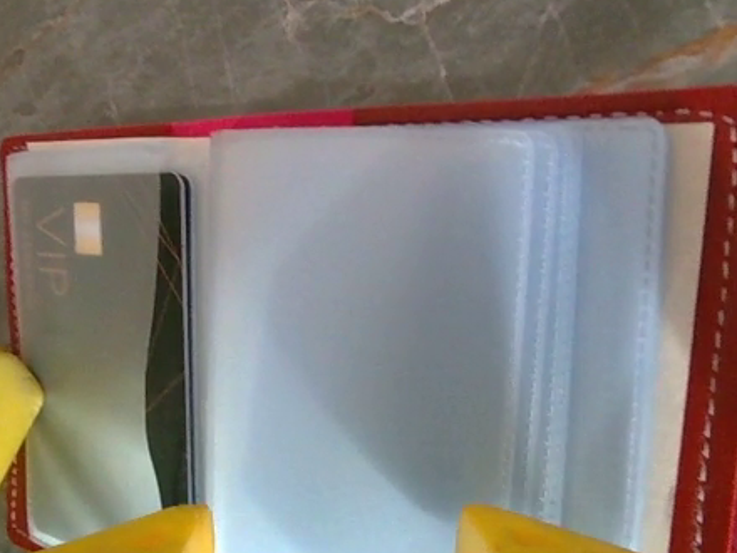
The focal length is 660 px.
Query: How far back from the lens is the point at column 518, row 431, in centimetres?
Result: ~9 cm
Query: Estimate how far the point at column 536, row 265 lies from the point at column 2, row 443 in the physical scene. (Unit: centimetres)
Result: ~12 cm
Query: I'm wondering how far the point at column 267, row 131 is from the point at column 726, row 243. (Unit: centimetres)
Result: ~7 cm
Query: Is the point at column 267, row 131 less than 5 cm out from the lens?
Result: no
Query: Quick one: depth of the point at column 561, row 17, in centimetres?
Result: ~10 cm
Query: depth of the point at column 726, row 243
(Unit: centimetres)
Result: ~9 cm
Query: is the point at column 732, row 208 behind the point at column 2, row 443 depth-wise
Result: no
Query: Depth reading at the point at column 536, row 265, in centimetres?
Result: ~9 cm
